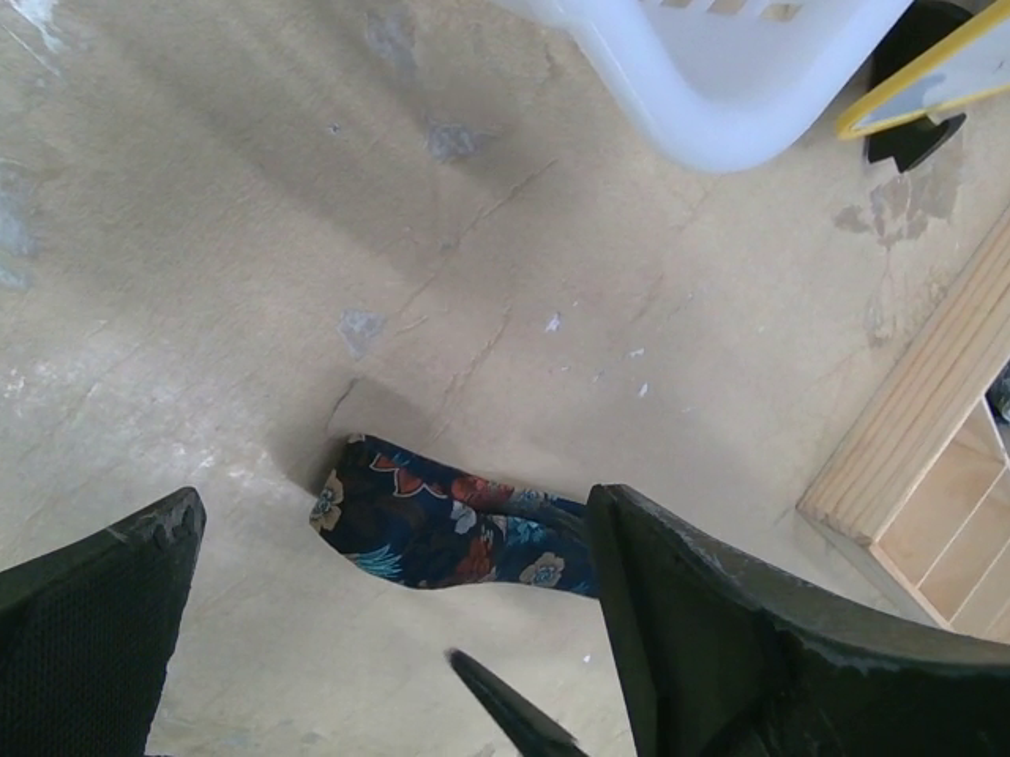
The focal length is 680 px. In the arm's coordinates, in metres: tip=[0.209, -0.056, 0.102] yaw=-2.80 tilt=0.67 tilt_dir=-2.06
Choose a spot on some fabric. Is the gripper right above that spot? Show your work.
Fabric: pixel (439, 529)
Where the gripper would land: (273, 365)
Offset right in the picture ≈ 0.037 m
Offset up in the picture ≈ -0.050 m
Picture right, in the arm's axes = (cos(yaw), sin(yaw)) = (cos(-2.80), sin(-2.80)) = (-0.942, -0.335)
Picture up, in the arm's axes = (-sin(yaw), cos(yaw)) = (0.335, -0.942)
Move = offset right × picture right + offset up × picture up = 0.037 × (-0.942, -0.335) + (-0.050) × (0.335, -0.942) = (-0.052, 0.035) m
Target = tip + move = (0.209, -0.056) + (-0.052, 0.035) = (0.157, -0.021) m
Distance to move = √((-0.052)² + 0.035²) = 0.063 m
Lined up (within 0.02 m)? 0.063 ≥ 0.02, so no
